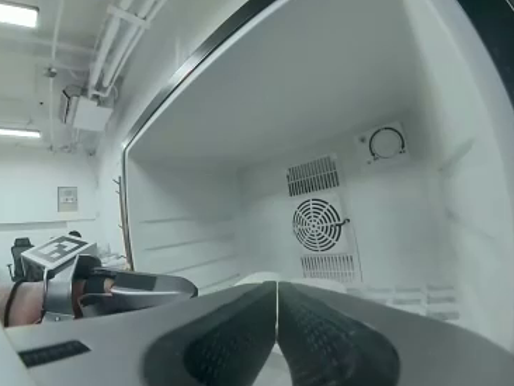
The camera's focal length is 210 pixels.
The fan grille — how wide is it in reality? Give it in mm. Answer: ~79 mm.
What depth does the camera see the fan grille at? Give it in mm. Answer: ~300 mm.
